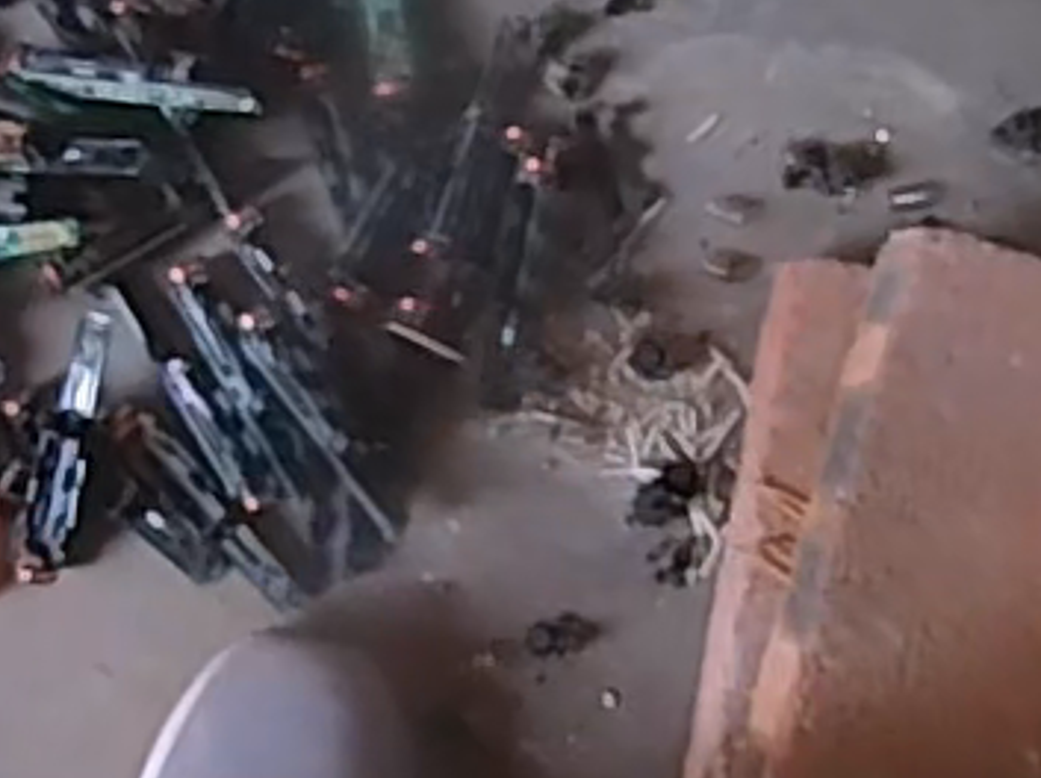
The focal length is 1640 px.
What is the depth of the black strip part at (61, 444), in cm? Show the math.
Edges: (84, 313), (42, 579)
Physical size ≈ 10.6 cm
Size in pixels = √((84 − 42)² + (579 − 313)²) = 269 px
Distance from the camera = focal length × physical size ÷ size in pixels = 1640 × 10.6 ÷ 269 = 64.6 cm
